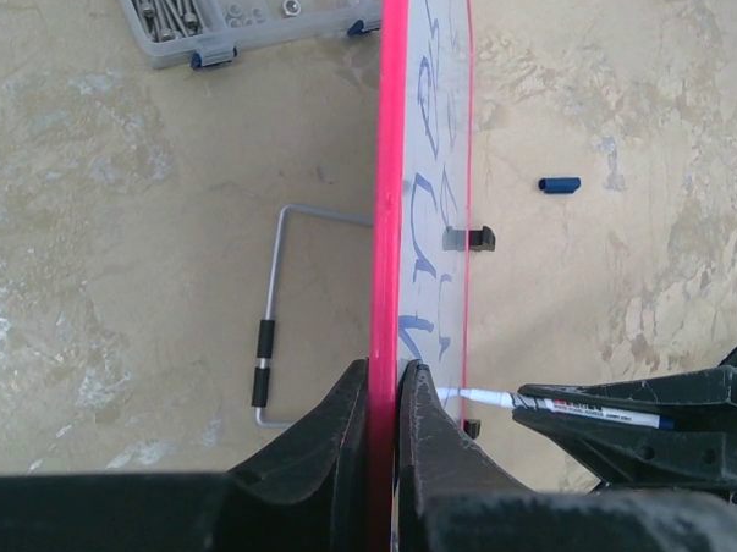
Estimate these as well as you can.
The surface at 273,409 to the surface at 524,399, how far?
171 millimetres.

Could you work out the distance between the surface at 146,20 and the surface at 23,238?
152 millimetres.

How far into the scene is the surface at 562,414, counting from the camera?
299 millimetres.

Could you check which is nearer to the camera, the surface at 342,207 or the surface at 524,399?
The surface at 524,399.

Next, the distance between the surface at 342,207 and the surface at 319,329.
91 millimetres.

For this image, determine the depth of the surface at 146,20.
341 millimetres.

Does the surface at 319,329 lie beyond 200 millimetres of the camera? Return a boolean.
True

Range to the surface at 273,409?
368 millimetres.

